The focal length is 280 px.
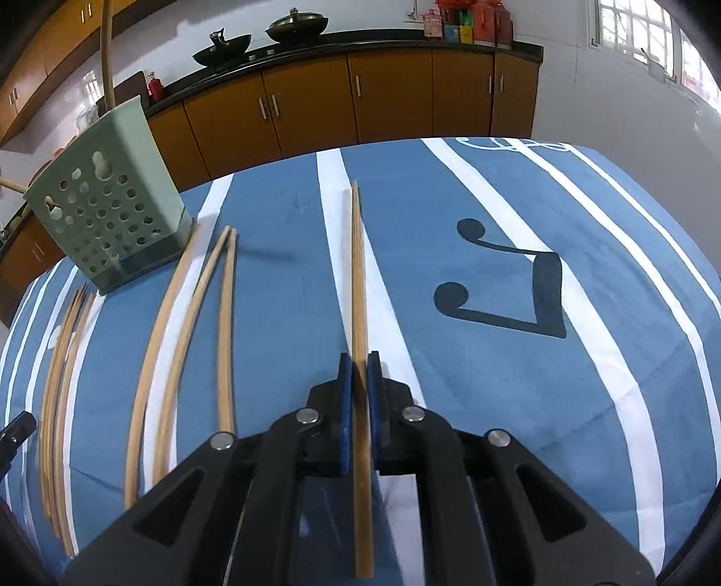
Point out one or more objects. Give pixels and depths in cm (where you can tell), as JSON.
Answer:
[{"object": "pale green perforated utensil holder", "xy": [108, 221]}, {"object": "single wooden chopstick", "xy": [359, 289], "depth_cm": 15.9}, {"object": "blue tablecloth", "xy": [496, 383], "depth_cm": 11.6}]

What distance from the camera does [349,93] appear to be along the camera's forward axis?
101.9 centimetres

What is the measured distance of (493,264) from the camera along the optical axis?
0.536 feet

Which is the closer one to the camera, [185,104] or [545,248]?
[545,248]

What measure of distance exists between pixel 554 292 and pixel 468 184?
134 mm

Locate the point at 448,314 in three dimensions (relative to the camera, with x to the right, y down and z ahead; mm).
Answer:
(48, 11, 144)

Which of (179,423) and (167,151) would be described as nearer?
(179,423)

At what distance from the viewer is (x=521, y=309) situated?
0.140 meters

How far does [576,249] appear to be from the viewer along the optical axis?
16.6 centimetres

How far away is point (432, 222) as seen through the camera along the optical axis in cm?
19.5

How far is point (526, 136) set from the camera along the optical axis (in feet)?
4.372

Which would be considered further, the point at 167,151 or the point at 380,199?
the point at 167,151

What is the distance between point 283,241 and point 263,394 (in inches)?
4.47

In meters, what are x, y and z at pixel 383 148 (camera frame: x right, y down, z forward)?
(0.028, -0.170, 0.291)

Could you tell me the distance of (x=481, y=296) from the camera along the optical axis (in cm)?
14.9

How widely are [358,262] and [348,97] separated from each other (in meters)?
1.227

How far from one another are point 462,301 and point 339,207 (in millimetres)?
125

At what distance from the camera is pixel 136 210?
0.157m
